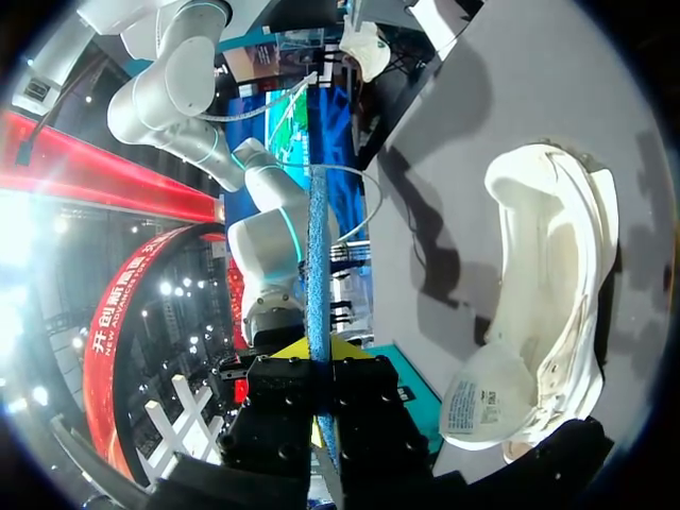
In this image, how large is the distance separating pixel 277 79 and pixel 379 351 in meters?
4.813

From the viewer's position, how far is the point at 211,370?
192.95 inches

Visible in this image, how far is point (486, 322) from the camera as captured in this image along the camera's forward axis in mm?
248

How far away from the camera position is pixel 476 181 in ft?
0.815

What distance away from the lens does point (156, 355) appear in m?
3.171

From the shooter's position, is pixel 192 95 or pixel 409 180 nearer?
pixel 192 95

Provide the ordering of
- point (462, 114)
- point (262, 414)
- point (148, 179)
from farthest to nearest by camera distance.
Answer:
point (148, 179) > point (462, 114) > point (262, 414)

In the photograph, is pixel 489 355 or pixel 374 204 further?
pixel 374 204

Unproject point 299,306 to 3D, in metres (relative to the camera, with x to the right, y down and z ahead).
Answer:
(-0.041, 0.064, 0.272)

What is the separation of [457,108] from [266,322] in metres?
0.384

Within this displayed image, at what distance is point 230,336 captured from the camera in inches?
219.67

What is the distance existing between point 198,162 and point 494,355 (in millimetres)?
574

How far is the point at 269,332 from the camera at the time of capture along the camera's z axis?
0.197m

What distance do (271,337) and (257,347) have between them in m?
0.017

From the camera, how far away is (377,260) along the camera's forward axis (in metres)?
0.804

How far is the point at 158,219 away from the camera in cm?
378.9

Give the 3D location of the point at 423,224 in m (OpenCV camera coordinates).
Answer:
(0.186, -0.061, 0.432)

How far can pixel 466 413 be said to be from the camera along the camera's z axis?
0.086 m

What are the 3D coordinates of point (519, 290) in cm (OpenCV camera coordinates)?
(13.5, 2.6, 12.0)

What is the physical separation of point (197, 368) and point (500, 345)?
6.228 meters

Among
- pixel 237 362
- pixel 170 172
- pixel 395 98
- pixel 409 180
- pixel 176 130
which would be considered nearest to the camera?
pixel 237 362

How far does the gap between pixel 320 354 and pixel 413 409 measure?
0.402 metres

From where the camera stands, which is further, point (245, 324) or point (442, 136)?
point (442, 136)
